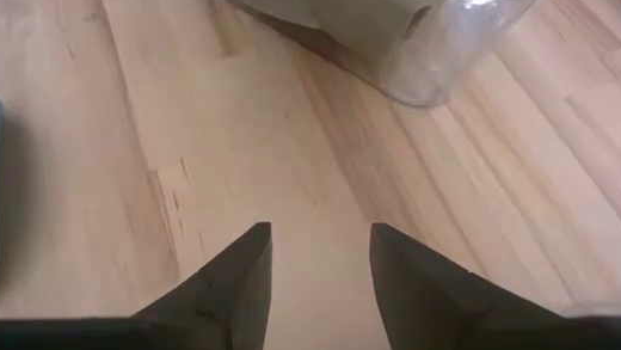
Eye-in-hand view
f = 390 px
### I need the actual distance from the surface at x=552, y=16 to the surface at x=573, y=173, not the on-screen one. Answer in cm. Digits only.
13.1

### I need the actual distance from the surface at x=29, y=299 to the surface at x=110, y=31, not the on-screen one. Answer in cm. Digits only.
18.8

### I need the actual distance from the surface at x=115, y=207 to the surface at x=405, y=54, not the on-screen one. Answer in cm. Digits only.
19.7

